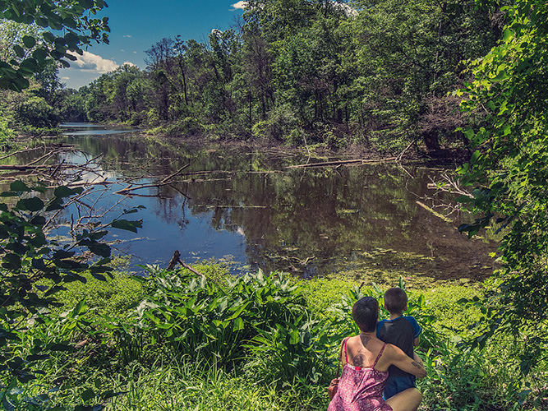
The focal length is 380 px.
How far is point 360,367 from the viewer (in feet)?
9.95

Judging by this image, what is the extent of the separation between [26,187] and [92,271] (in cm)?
48

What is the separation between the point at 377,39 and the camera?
22114mm

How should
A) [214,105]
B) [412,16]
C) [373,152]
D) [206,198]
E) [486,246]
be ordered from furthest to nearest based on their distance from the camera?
[214,105] → [373,152] → [412,16] → [206,198] → [486,246]

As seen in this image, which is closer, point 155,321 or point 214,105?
point 155,321

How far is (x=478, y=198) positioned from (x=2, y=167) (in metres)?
3.55

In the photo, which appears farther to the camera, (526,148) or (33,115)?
(33,115)

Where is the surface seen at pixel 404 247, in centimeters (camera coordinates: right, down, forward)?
(362, 117, 1050)

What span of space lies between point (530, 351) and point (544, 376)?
1.57 meters

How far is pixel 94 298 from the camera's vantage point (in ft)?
22.6

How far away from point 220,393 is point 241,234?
26.4 ft

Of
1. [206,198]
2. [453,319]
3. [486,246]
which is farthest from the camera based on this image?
[206,198]

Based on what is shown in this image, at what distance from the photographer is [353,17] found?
29847mm

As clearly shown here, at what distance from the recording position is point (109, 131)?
60097mm

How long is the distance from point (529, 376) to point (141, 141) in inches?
1670

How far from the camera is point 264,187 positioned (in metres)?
18.4

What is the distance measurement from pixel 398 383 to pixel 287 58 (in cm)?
3268

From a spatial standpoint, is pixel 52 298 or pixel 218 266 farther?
pixel 218 266

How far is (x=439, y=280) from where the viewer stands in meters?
8.41

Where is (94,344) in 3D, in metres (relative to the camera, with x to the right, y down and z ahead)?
(-2.24, 1.73, 4.74)

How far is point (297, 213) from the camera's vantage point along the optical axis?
548 inches

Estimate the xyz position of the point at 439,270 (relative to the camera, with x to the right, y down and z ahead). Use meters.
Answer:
(3.92, 1.55, 8.98)

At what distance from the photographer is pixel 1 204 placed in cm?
151
